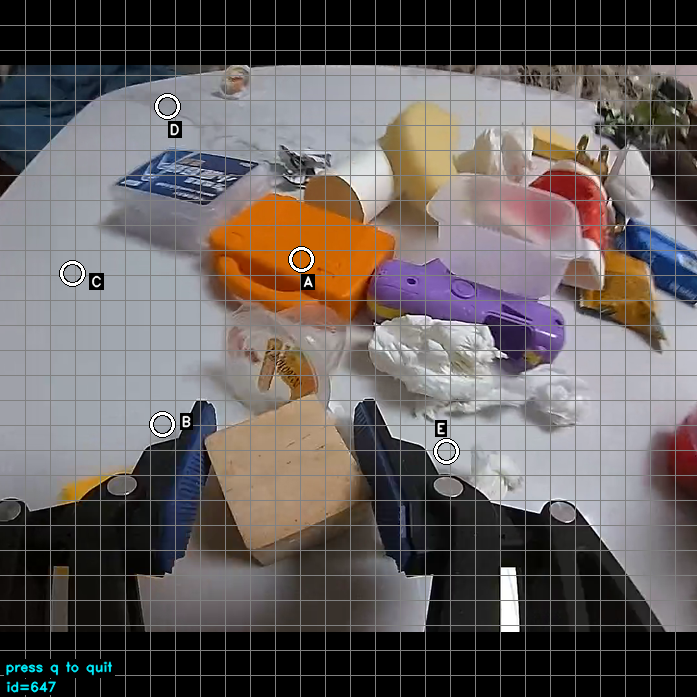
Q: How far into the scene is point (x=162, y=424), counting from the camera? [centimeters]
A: It's about 14.5 cm away.
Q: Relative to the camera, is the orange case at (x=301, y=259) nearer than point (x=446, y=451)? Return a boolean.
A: False
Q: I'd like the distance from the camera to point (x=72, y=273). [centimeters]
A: Depth: 19.4 cm.
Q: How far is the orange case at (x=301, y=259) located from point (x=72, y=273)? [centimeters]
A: Estimated: 14.1 cm.
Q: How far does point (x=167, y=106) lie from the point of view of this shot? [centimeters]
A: It's 36.3 cm away.
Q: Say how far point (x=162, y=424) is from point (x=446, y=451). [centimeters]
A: It comes to 11.3 cm.
